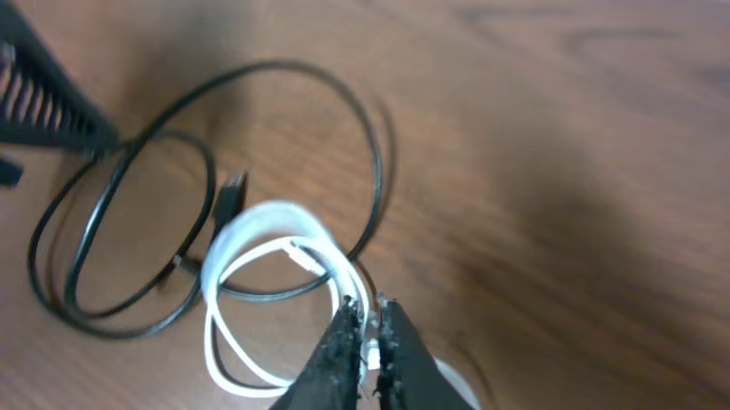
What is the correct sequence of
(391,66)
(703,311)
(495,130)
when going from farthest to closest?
(391,66), (495,130), (703,311)

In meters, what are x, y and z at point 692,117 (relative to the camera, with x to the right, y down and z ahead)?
(0.250, -0.065, 0.276)

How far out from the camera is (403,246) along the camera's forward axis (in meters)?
0.248

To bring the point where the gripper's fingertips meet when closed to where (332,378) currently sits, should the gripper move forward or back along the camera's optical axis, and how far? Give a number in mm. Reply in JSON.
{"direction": "back", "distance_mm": 30}

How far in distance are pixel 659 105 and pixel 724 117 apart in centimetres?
4.3

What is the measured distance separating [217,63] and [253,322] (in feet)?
0.779

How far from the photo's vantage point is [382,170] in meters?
0.275

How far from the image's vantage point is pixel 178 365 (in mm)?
225

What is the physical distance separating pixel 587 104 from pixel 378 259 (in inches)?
8.15

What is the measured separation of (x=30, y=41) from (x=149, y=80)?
0.583 ft

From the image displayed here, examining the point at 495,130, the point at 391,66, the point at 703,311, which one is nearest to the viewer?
the point at 703,311

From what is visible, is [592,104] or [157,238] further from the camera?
[592,104]

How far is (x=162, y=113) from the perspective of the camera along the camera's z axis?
31.4 centimetres

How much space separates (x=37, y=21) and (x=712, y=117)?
2.042 ft

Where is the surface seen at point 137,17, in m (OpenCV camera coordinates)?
(-0.229, -0.190, 0.374)

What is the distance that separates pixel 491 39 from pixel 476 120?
9.2cm

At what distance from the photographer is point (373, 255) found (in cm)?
24.6

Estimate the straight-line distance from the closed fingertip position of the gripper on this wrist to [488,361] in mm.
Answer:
151

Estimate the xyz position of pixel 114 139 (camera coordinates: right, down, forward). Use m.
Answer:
(-0.140, -0.036, 0.208)

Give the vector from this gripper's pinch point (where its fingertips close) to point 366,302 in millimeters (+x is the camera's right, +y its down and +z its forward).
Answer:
(3, 27, 137)

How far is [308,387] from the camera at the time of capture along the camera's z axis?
0.061 meters

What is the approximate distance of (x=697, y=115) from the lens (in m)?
0.277

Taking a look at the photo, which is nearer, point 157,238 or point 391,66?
point 157,238

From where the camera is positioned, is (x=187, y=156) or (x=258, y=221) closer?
(x=258, y=221)

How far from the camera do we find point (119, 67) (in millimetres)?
343

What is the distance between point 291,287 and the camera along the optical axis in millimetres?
241

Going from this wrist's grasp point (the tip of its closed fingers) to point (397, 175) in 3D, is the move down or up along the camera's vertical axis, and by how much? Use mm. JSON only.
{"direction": "up", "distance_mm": 55}
